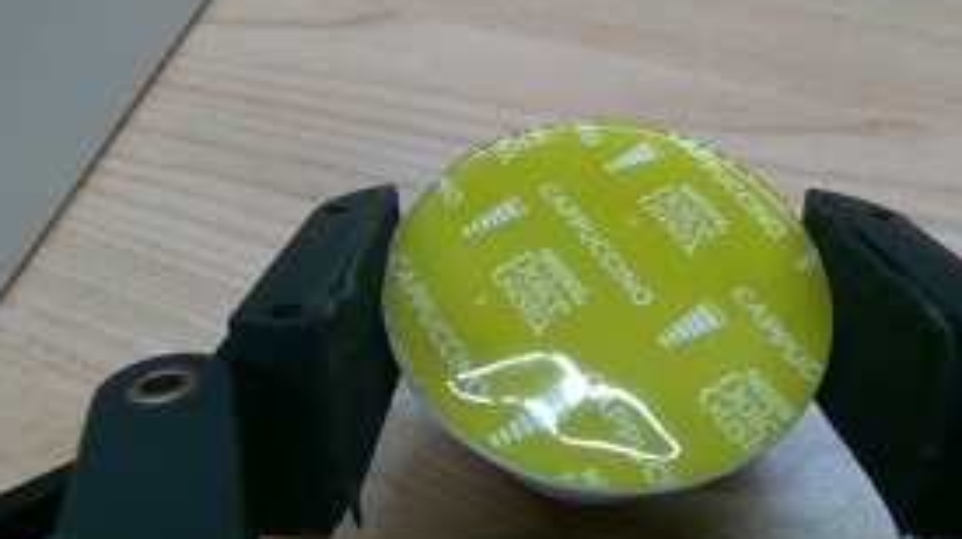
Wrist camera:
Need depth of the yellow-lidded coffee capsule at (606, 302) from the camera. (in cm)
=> 7.7 centimeters.
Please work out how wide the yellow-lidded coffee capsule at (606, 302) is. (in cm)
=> 4.7 centimeters.
